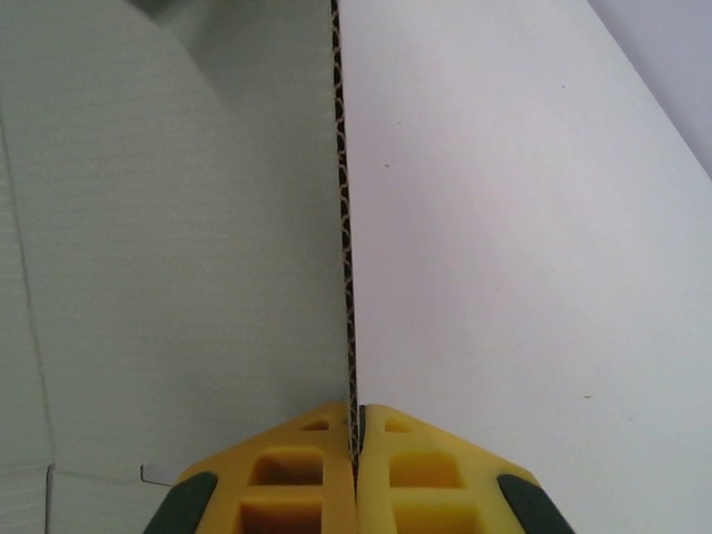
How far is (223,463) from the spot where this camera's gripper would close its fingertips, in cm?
3.5

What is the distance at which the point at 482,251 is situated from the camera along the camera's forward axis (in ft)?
0.813

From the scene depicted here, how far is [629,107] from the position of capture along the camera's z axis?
354 millimetres

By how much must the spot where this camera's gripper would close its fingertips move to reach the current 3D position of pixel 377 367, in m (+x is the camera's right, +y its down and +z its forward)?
(0.008, 0.011, 0.109)

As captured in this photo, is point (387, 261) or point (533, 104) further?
point (533, 104)

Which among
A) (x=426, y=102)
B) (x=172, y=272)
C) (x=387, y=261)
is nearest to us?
(x=172, y=272)

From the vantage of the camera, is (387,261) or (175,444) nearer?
(175,444)

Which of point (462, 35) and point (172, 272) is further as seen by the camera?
point (462, 35)

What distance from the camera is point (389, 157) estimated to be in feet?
0.785

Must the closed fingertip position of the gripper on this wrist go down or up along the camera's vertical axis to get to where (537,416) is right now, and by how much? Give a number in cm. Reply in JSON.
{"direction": "down", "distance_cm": 4.5}

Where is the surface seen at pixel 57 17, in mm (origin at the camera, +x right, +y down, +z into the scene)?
(-92, -76, 131)

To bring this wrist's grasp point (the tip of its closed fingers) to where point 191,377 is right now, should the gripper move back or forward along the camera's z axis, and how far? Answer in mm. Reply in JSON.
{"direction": "forward", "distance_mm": 34}

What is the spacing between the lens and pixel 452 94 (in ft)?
0.895

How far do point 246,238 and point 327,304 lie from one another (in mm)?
29

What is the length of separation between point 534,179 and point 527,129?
3.8cm

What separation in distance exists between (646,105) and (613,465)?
297 mm

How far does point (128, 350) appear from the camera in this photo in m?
0.133

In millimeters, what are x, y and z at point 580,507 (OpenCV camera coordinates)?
(117, 128, 227)

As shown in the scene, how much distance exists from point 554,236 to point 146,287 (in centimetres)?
24.0

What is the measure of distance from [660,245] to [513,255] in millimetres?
147

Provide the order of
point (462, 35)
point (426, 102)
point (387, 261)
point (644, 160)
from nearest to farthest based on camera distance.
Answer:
1. point (387, 261)
2. point (426, 102)
3. point (462, 35)
4. point (644, 160)

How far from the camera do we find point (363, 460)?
2.69 inches

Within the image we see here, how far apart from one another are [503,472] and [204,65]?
0.400 feet

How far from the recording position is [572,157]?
1.000ft

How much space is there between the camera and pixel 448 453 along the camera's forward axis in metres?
0.071

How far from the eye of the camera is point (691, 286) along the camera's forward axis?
32.2cm

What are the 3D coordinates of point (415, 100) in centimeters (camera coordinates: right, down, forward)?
(3.4, -9.9, 25.8)
